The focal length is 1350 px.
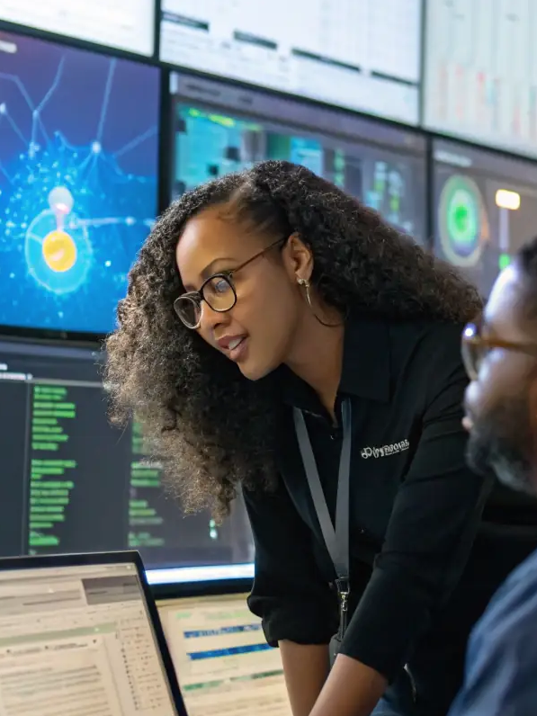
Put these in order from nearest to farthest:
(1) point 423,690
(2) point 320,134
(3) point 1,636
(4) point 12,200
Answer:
(3) point 1,636 < (1) point 423,690 < (4) point 12,200 < (2) point 320,134

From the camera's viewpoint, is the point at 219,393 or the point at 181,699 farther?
the point at 219,393

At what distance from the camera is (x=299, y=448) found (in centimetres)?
185

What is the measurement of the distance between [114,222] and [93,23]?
391 mm

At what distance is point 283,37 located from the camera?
3061 millimetres

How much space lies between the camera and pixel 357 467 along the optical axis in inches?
69.8

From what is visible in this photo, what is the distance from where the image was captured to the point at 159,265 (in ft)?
6.09

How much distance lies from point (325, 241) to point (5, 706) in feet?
2.45

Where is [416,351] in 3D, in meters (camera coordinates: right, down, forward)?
(0.19, -0.01, 1.75)

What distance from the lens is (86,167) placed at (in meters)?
2.63

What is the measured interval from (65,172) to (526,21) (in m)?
1.75

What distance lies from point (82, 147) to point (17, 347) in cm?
42

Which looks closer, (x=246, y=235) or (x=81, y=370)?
(x=246, y=235)

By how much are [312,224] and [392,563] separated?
489 millimetres

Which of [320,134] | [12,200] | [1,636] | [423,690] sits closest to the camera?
[1,636]

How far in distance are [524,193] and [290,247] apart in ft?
6.89

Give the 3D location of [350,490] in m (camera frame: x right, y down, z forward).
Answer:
(0.11, 0.17, 1.78)

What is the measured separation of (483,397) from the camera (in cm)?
111

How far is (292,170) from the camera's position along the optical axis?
6.22 ft

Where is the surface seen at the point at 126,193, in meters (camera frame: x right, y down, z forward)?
(-0.28, -0.33, 2.71)

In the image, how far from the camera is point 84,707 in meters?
1.46

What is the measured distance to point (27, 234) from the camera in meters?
2.54

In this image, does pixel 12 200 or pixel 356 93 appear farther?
pixel 356 93
